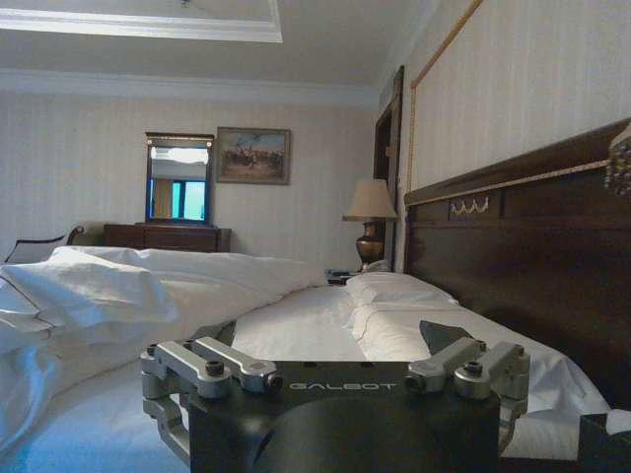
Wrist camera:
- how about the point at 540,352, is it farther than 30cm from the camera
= Yes.
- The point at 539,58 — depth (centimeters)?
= 117.6
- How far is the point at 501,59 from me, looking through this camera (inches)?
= 56.3
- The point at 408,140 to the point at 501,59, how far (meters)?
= 1.324
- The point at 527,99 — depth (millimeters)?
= 1234
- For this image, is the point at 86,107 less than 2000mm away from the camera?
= No.
